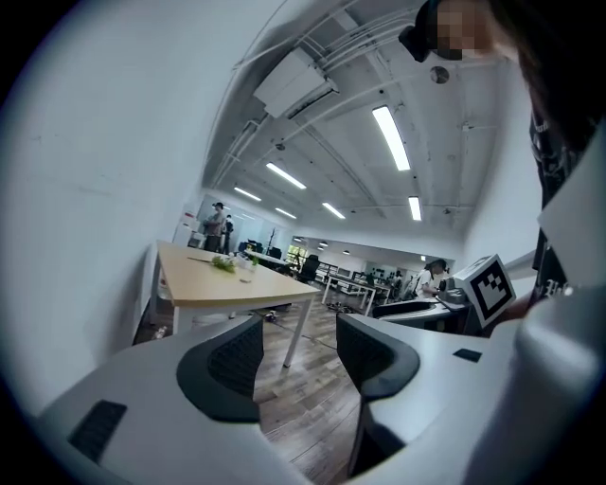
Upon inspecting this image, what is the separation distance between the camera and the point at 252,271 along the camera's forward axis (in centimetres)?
109.3

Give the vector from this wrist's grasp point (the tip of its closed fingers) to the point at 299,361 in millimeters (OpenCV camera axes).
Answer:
(-28, 1078, 1059)

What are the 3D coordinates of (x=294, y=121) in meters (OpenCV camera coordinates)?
(-0.161, -2.569, 2.439)

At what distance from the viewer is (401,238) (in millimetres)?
4495

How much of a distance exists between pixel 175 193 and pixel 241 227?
3857 mm

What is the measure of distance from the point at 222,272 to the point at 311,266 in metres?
3.658

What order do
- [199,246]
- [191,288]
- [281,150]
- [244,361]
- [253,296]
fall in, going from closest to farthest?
[244,361] < [191,288] < [253,296] < [281,150] < [199,246]

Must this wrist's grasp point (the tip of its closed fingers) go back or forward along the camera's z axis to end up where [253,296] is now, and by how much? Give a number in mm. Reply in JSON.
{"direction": "forward", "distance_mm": 463}

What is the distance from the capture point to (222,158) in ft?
11.646

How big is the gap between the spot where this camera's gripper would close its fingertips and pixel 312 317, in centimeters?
266.9

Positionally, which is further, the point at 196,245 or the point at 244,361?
the point at 196,245

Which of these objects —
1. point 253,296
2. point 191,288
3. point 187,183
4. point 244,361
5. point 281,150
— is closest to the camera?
point 244,361

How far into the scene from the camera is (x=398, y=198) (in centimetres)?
371.1

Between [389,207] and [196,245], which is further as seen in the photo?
[389,207]

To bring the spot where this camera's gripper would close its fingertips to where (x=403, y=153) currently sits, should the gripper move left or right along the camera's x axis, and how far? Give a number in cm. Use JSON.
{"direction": "right", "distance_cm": 151.6}

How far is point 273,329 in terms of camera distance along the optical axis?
5.394 ft

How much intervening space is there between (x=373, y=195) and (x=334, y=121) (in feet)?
8.545

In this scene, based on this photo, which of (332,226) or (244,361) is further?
(332,226)

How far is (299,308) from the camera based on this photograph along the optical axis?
2716mm

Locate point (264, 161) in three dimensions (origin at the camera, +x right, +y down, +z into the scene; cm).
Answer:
(-116.8, -263.7, 407.2)

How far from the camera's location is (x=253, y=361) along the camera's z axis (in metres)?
0.080

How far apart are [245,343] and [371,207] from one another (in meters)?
5.590

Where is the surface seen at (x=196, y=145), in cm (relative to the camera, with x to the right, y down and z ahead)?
(-110.7, -105.1, 112.5)

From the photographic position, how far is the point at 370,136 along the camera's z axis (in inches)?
87.74

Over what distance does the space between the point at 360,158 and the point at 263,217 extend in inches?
150.72

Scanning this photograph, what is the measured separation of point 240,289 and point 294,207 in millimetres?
5434

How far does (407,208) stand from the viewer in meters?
3.978
